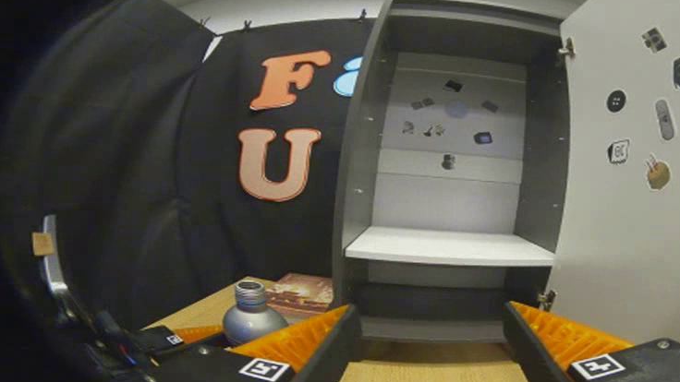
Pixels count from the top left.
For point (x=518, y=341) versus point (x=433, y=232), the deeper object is point (x=433, y=232).
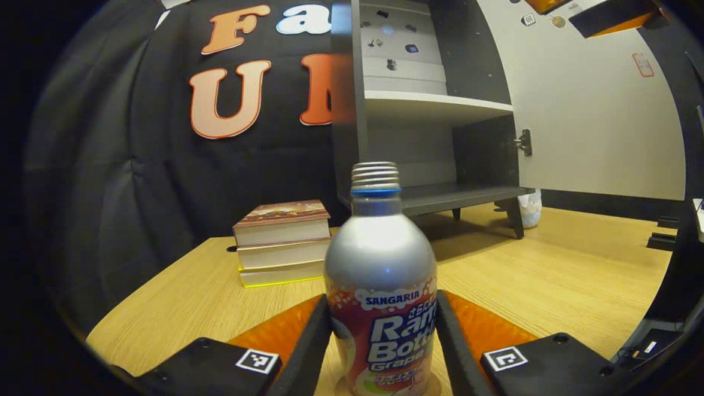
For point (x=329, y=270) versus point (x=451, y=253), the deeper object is point (x=451, y=253).
